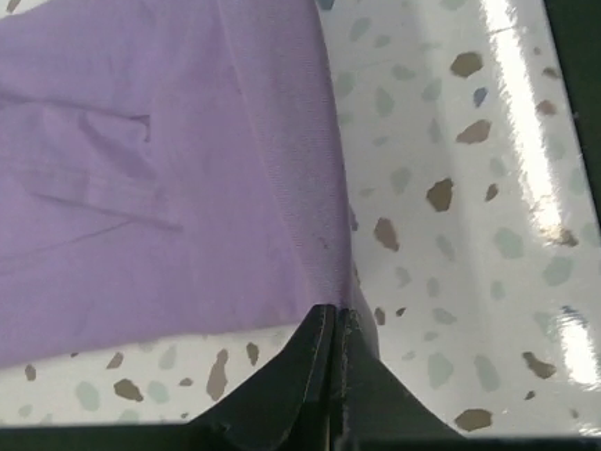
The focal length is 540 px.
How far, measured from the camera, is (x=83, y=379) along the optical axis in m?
0.355

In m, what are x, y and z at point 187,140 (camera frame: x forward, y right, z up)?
(0.334, -0.067, 0.051)

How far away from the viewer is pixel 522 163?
29.3 cm

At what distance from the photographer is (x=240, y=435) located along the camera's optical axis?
69 millimetres

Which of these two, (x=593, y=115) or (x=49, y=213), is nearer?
(x=593, y=115)

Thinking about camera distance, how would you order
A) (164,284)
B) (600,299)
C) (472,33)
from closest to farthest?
1. (600,299)
2. (472,33)
3. (164,284)

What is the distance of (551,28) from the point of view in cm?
29.2

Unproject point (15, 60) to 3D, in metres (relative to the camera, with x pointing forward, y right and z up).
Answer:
(0.372, -0.183, 0.107)

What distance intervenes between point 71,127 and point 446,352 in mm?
266

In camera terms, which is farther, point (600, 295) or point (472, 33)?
point (472, 33)

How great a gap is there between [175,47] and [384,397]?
0.304 meters

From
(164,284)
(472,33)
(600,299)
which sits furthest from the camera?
(164,284)

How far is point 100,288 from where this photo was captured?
350 millimetres

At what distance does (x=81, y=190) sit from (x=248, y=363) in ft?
0.489

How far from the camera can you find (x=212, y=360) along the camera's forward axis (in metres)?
0.334

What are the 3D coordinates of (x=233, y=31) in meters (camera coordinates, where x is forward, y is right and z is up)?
(0.209, -0.025, 0.074)

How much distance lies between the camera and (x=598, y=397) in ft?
0.902

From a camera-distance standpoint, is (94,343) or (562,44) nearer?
(562,44)

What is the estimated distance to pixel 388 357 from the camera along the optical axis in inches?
12.06

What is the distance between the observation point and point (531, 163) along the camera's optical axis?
0.956 ft

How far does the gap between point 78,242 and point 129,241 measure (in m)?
0.035

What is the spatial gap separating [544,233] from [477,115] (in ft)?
0.254
